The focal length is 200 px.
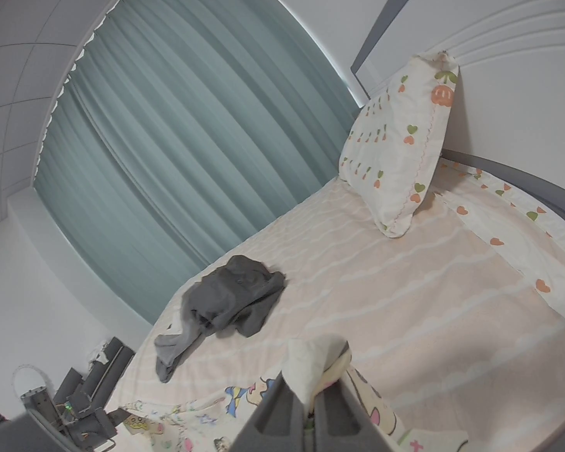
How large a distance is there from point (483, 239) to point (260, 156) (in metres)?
1.323

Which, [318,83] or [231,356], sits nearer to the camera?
[231,356]

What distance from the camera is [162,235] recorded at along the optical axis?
1689 mm

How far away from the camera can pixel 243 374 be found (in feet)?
1.085

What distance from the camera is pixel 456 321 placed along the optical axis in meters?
0.169

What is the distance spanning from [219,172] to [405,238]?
1346 millimetres

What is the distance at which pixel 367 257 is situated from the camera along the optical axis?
0.385m

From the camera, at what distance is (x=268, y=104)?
124.9 cm

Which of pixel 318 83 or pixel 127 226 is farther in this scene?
pixel 127 226

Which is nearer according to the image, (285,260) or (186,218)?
(285,260)

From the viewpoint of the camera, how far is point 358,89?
3.196 ft

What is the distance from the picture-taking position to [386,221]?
0.426 metres

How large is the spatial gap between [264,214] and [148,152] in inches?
41.76

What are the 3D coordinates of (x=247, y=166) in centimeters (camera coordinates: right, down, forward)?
(-24.7, -41.5, 139.9)

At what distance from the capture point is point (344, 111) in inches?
49.22

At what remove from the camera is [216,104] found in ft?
4.091

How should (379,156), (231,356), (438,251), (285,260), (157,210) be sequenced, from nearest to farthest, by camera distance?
(438,251), (231,356), (379,156), (285,260), (157,210)

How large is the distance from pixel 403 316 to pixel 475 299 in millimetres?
100

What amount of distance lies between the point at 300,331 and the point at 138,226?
194.4 centimetres

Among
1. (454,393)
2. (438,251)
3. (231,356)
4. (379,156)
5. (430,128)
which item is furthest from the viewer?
(379,156)

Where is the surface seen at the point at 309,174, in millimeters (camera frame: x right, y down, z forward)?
(185, -358, 1378)

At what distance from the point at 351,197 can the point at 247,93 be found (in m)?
1.031

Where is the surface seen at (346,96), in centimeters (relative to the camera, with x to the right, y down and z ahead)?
(40.3, -87.5, 118.9)
